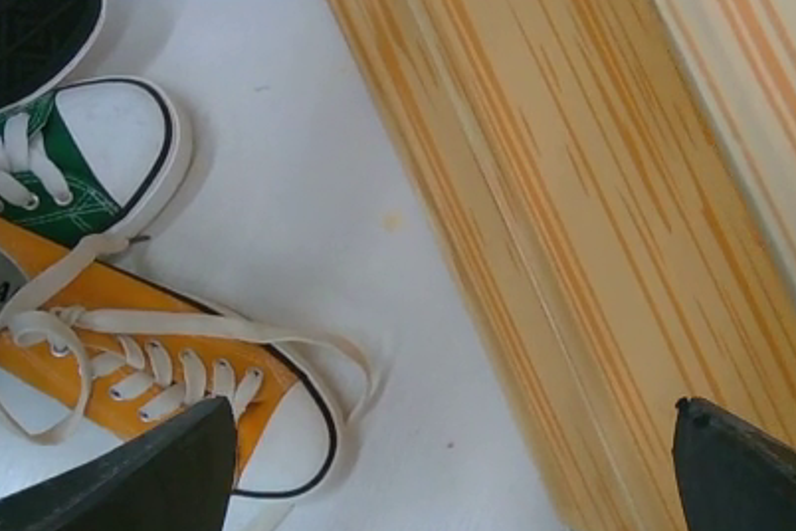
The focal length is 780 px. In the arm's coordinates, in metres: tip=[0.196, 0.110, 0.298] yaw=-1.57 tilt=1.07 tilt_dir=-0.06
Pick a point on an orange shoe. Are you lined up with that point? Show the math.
Orange shoe: at (125, 349)
Going straight down, the gripper lands at: (402, 441)
Error right in the image ≈ -0.132 m
Error up in the image ≈ 0.040 m
Image right, in the arm's axes = (cos(yaw), sin(yaw)) = (cos(-1.57), sin(-1.57)) = (0.001, -1.000)
Image up, in the arm's axes = (-sin(yaw), cos(yaw)) = (1.000, 0.001)
Move = error right * image right + error up * image up = -0.132 * (0.001, -1.000) + 0.040 * (1.000, 0.001) = (0.040, 0.132) m
New position = tip + move = (0.196, 0.110) + (0.040, 0.132) = (0.236, 0.242) m
Length of the move = sqrt(0.040^2 + 0.132^2) = 0.138 m
Lined up (within 0.02 m)? 0.138 >= 0.02, so no
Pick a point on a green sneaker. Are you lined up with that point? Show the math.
Green sneaker: at (90, 159)
Going straight down, the gripper lands at: (402, 441)
Error right in the image ≈ -0.166 m
Error up in the image ≈ 0.143 m
Image right, in the arm's axes = (cos(yaw), sin(yaw)) = (cos(-1.57), sin(-1.57)) = (0.001, -1.000)
Image up, in the arm's axes = (-sin(yaw), cos(yaw)) = (1.000, 0.001)
Move = error right * image right + error up * image up = -0.166 * (0.001, -1.000) + 0.143 * (1.000, 0.001) = (0.143, 0.166) m
New position = tip + move = (0.196, 0.110) + (0.143, 0.166) = (0.339, 0.276) m
Length of the move = sqrt(0.143^2 + 0.166^2) = 0.219 m
Lined up (within 0.02 m)? 0.219 >= 0.02, so no
